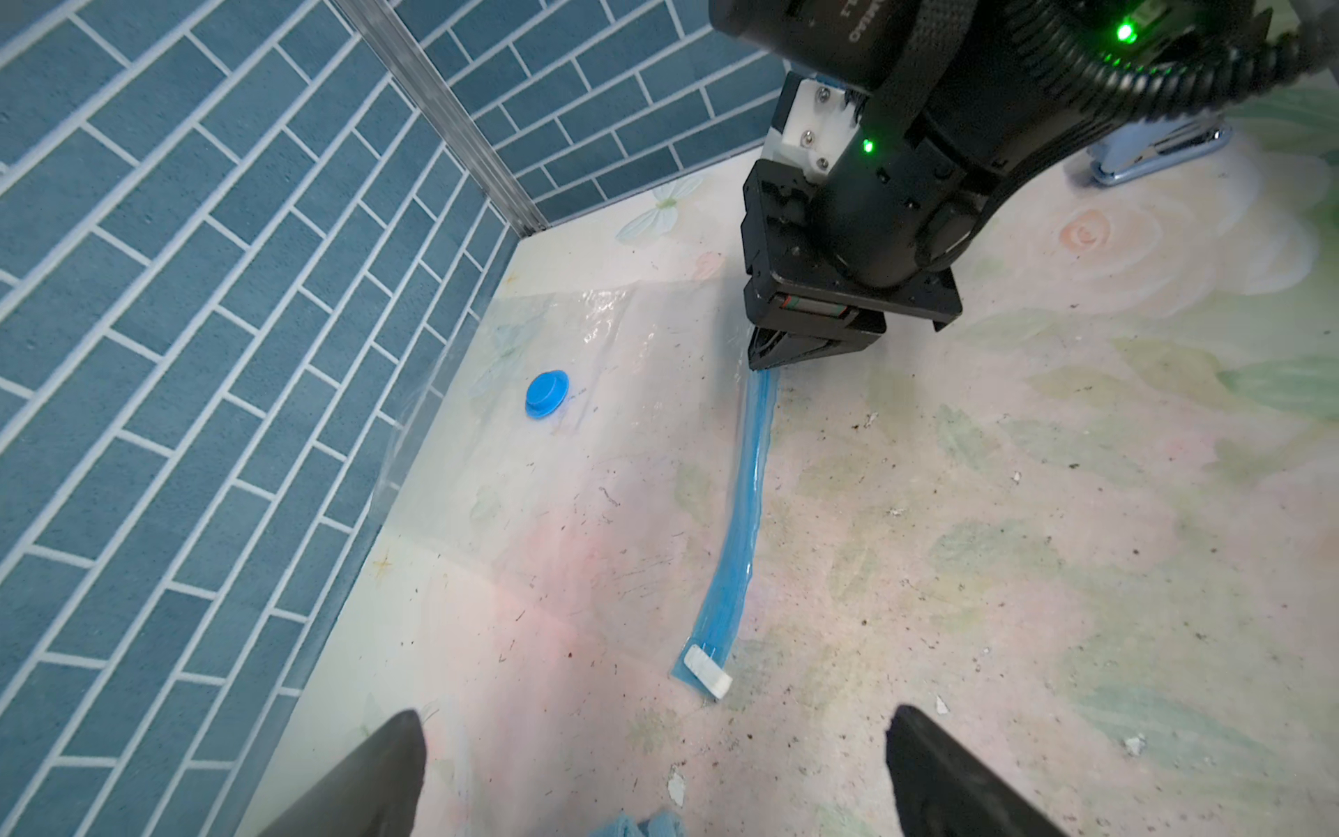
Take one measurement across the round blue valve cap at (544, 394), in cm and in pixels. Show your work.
Real size ≈ 5.0 cm
Opposite edges: (531, 416), (560, 370)
Size in pixels = √((560 − 531)² + (416 − 370)²) = 54 px
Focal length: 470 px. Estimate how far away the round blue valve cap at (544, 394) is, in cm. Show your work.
Depth = focal length × real size ÷ size in pixels = 470 × 5.0 ÷ 54 = 43.5 cm
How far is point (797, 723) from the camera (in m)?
0.23
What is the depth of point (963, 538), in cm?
23.4
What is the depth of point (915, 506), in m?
0.25
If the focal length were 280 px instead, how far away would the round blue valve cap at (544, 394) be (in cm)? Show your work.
Depth = focal length × real size ÷ size in pixels = 280 × 5.0 ÷ 54 = 25.9 cm
